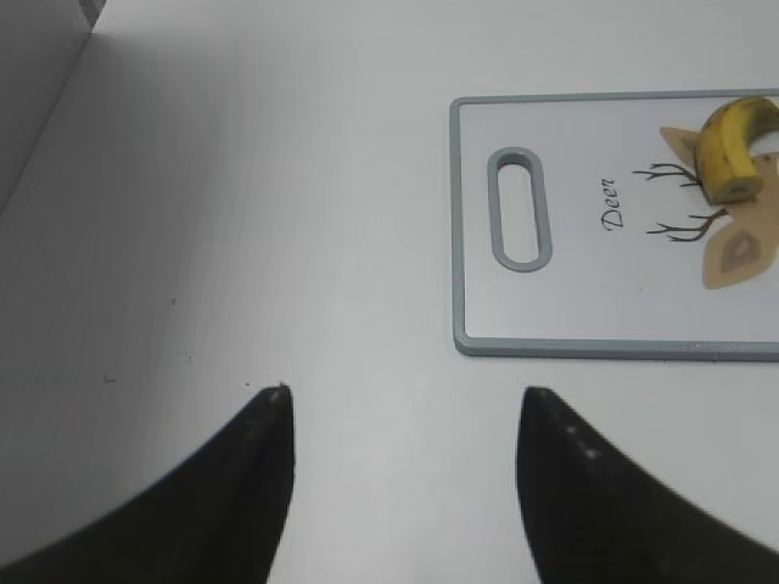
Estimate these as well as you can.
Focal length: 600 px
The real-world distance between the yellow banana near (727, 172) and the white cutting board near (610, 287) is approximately 11.0 centimetres.
